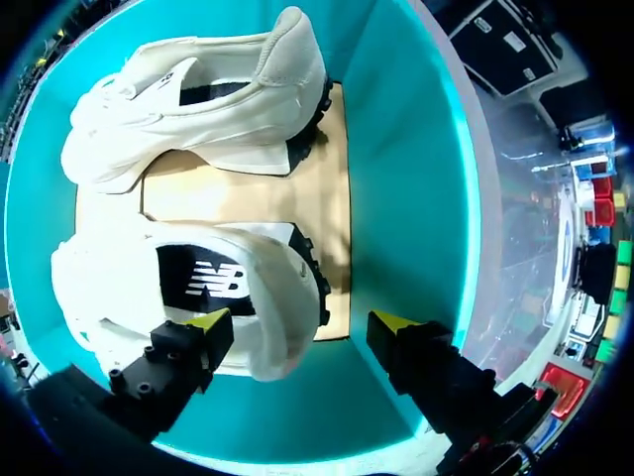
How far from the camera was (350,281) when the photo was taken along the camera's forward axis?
0.634ft

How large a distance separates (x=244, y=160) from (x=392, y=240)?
127 millimetres

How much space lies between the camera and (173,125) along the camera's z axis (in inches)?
3.41

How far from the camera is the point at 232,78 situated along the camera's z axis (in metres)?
0.127

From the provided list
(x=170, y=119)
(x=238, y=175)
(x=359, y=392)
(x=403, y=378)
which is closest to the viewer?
(x=403, y=378)

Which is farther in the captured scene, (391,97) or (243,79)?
(243,79)

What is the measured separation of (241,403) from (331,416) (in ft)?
0.195

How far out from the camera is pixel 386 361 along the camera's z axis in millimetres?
76

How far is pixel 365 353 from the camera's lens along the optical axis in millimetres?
151

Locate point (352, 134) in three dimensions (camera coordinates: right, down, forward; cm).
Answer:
(3.9, -9.4, 17.3)

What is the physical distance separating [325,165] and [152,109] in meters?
0.153

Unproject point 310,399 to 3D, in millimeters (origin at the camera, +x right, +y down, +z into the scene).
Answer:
(0, 109, 111)

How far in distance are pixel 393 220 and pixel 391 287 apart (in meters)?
0.040

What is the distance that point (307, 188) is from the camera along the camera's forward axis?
18.5 cm

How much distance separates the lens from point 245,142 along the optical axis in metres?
0.127

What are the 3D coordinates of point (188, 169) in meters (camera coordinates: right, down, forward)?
(-0.116, -0.066, 0.169)

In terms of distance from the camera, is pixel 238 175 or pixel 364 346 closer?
pixel 364 346

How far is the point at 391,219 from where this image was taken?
0.387 ft

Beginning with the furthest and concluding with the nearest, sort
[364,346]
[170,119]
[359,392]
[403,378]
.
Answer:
[364,346], [359,392], [170,119], [403,378]

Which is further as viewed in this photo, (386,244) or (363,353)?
(363,353)

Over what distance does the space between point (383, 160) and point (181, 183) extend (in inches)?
6.94

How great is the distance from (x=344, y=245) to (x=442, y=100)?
148 mm

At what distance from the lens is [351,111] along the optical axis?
0.555 ft
